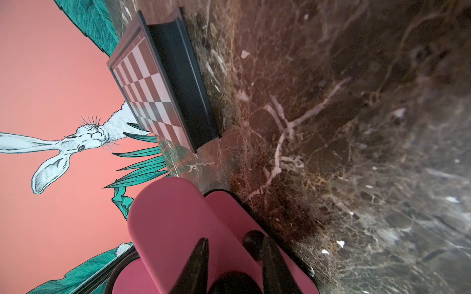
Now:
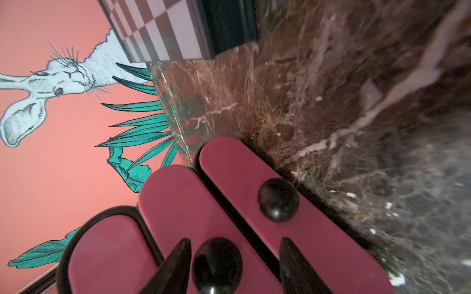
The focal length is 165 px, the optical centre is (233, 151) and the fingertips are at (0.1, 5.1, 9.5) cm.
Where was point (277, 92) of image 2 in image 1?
[233, 162]
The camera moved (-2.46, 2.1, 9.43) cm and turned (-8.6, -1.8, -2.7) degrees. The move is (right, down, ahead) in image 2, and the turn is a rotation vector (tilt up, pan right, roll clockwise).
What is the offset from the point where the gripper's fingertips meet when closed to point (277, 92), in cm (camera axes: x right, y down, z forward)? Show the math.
Match in image 1: (233, 162)
Lens distortion: small, but non-square pixels can throw off triangulation
Depth by eye: about 11.8 cm
Right of the camera: about 3.1 cm
Down from the camera: about -3.9 cm
From the fingertips = (right, down, depth) - fingertips = (3.1, -3.9, 11.8) - (0.1, 5.1, 9.5) = (3.0, -9.0, 2.3) cm
Between the fingers? no
